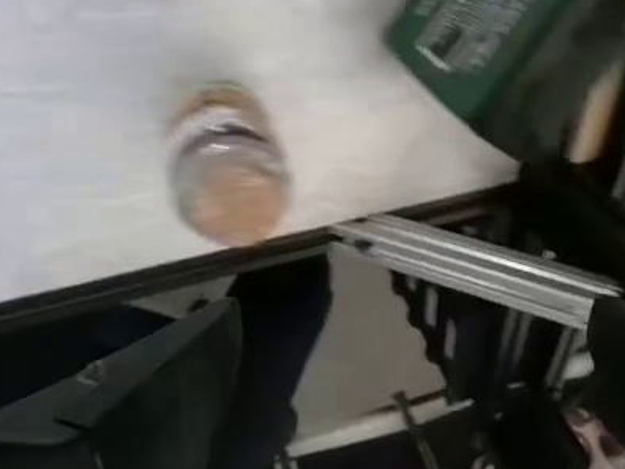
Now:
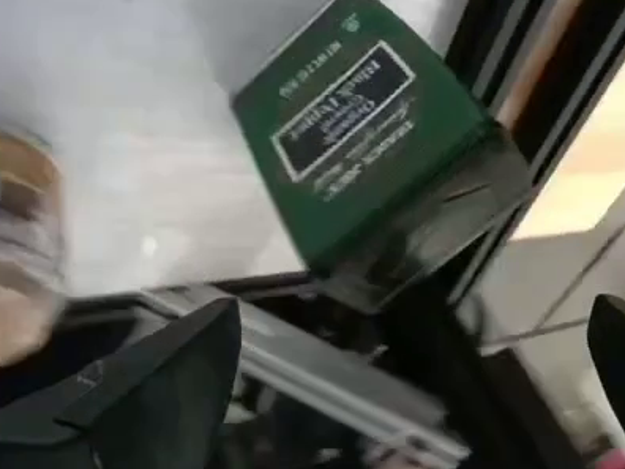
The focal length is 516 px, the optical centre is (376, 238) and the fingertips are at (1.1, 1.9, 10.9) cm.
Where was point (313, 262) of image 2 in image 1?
[470, 118]
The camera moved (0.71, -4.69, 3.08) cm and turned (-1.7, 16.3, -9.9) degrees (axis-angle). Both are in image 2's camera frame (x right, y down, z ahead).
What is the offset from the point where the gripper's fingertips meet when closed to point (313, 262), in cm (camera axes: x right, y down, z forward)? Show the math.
Match in image 1: (470, 118)
Lens distortion: small
With the camera's turn undone = (470, 118) rotated by (1.7, -16.3, 9.9) degrees = (343, 109)
Shift in y = 109 - 262 = -153 px
Pixels from centre = 109 - 238 = -129 px
Depth = (focal length × move down - pixels from centre × move ahead) / shift = (516 × (-4.69) - (-129) × 3.08) / (-153) = (-2420.04 - (-397.32)) / (-153) = -2022.72 / (-153) = 13.2 cm
Right of the camera = (x - centre x) × depth / focal length = (313 - 376) × 13.2 / 516 = -1.6 cm
Down from the camera = (y - centre y) × depth / focal length = (262 - 238) × 13.2 / 516 = 0.6 cm
Offset = (right, down, depth) - fingertips = (-1.6, 0.6, 13.2) - (1.1, 1.9, 10.9) = (-2.7, -1.3, 2.3) cm
Would the fingertips close on that exact spot? no
